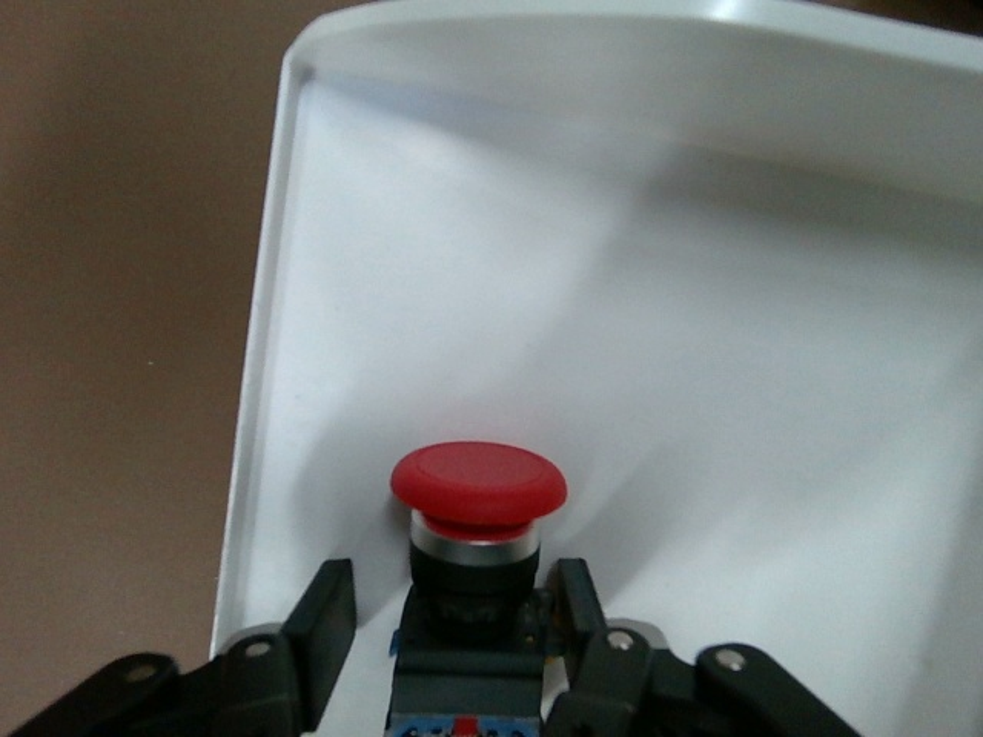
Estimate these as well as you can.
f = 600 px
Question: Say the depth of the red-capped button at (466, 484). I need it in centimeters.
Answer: 12.8

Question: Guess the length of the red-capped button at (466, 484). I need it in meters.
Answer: 0.039

